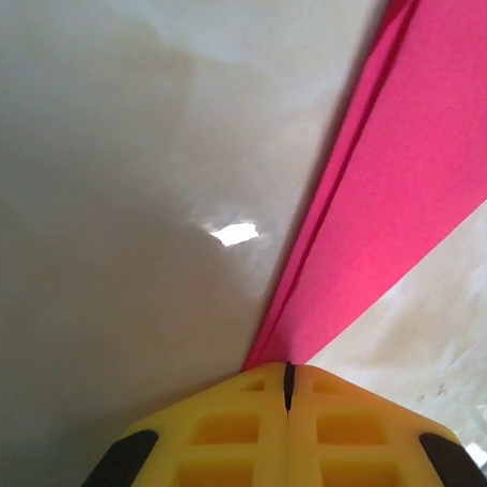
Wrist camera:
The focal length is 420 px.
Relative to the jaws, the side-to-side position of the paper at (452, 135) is 3.8 cm right.
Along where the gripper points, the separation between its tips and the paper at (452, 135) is 2.8 cm.
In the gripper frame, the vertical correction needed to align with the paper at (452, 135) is 5.0 cm up.
